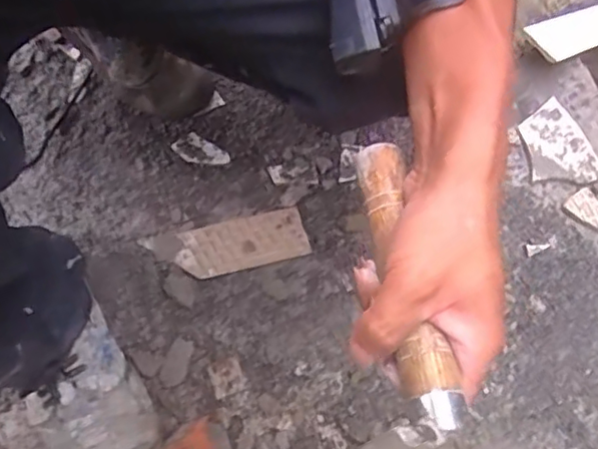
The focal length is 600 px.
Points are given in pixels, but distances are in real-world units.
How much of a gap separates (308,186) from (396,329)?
1.292 ft

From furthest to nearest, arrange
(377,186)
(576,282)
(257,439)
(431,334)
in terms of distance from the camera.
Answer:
(576,282) → (257,439) → (377,186) → (431,334)

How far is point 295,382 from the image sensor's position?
1.940ft

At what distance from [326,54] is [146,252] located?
0.328 metres

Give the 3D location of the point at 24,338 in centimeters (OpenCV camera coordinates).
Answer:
(-19.2, 8.0, 41.7)

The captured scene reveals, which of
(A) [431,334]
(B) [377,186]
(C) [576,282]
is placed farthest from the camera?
(C) [576,282]

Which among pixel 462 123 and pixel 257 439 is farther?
pixel 257 439

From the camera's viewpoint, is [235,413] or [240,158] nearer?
[235,413]

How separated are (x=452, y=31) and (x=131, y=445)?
43.6 centimetres

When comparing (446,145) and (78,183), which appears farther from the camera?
(78,183)

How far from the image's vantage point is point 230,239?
25.40 inches

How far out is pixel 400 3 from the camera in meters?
0.332

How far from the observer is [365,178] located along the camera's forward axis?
0.348 metres

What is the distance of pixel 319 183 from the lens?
0.675 metres

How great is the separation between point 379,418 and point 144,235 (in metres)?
0.309

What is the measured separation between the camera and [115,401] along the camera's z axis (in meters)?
0.549

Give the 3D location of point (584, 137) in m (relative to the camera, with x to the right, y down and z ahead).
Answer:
(0.339, -0.103, 0.708)

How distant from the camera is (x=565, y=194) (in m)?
0.681

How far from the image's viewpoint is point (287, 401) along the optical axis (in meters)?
0.583

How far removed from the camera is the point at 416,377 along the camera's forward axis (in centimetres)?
29.5

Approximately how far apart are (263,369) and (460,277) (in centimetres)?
35.4

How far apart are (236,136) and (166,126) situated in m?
0.084

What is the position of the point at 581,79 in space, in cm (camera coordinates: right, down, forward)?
(34.8, -17.8, 73.5)
